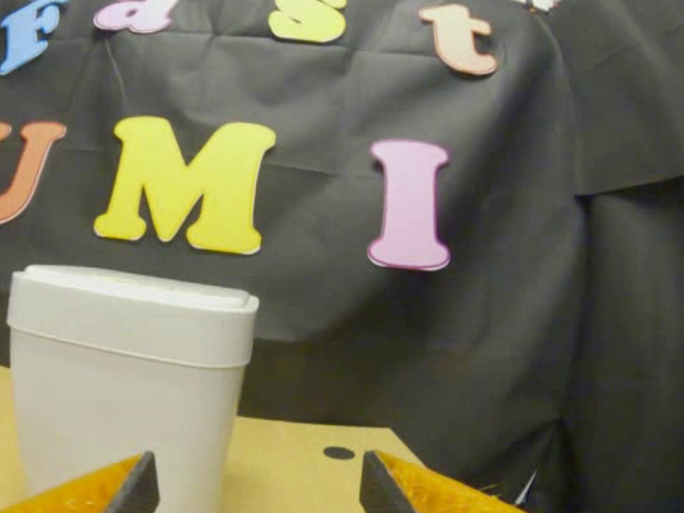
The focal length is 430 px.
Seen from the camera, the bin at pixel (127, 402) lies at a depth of 0.249 m.
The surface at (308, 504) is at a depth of 0.442 m.
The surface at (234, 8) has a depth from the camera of 0.844 m.
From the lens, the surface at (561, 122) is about 0.882 m away.
